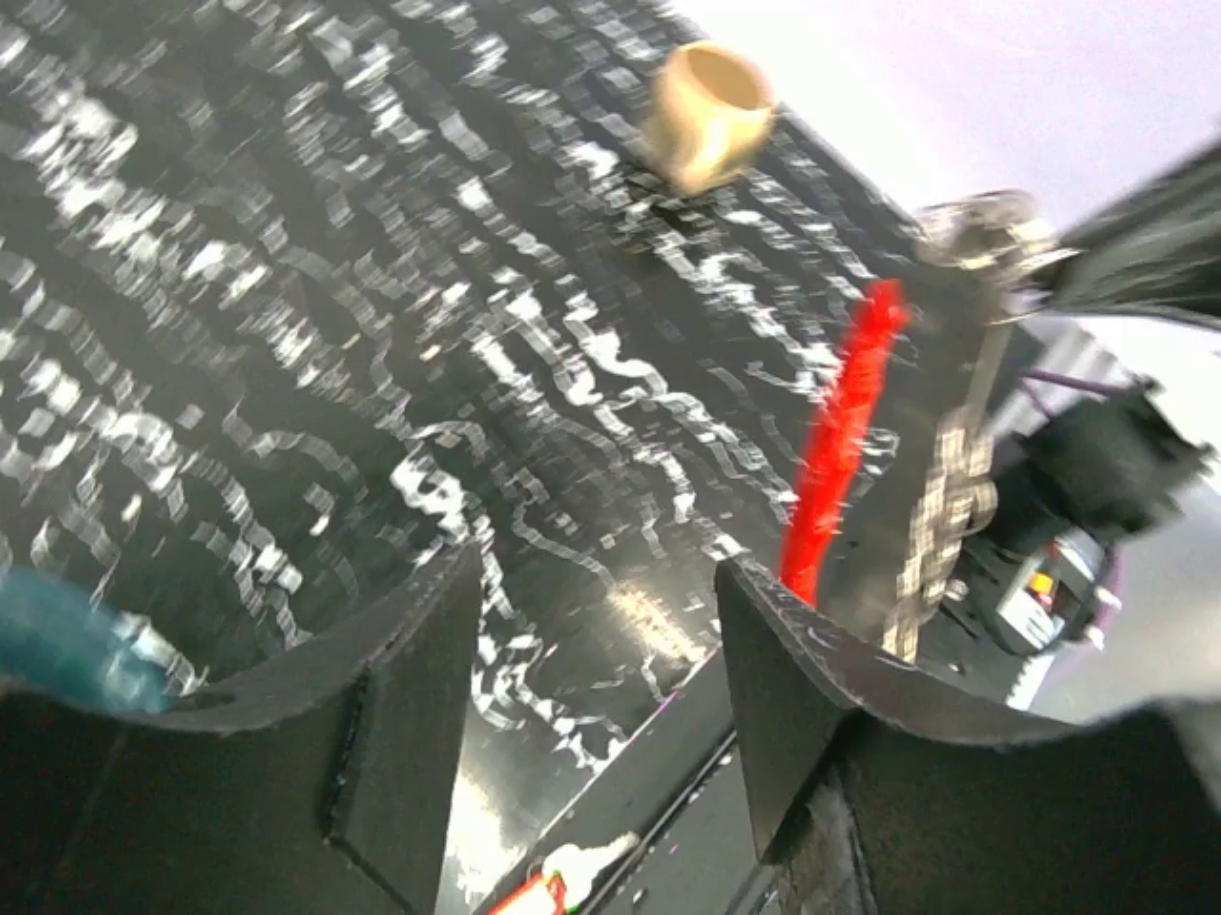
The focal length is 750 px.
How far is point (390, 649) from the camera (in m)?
0.091
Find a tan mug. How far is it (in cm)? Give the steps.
Location: (714, 105)
Edge pixels: (666, 179), (742, 57)
Span in pixels = √((742 − 666)² + (179 − 57)²) = 144 px
Real span ≈ 11.6 cm
Distance = focal length × real span ÷ span in pixels = 750 × 11.6 ÷ 144 = 60.4 cm
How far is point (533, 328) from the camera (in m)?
0.511
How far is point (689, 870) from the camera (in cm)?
37.2
